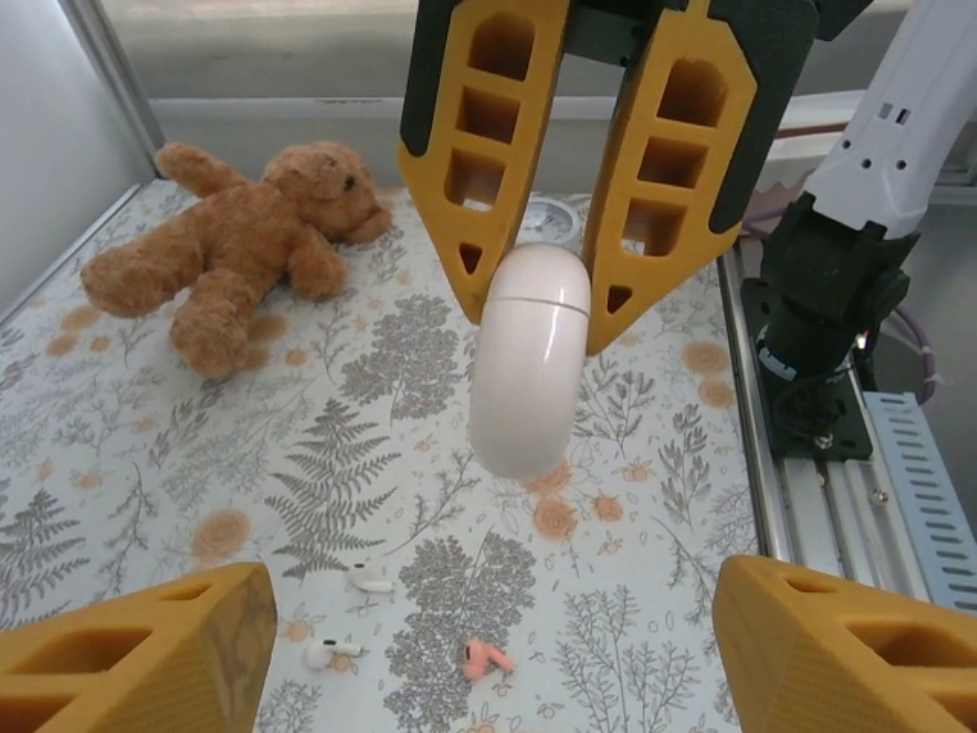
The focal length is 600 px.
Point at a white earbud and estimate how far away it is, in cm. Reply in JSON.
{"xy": [321, 649], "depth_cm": 36.8}
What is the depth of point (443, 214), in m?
0.117
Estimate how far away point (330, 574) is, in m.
0.404
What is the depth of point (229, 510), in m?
0.442
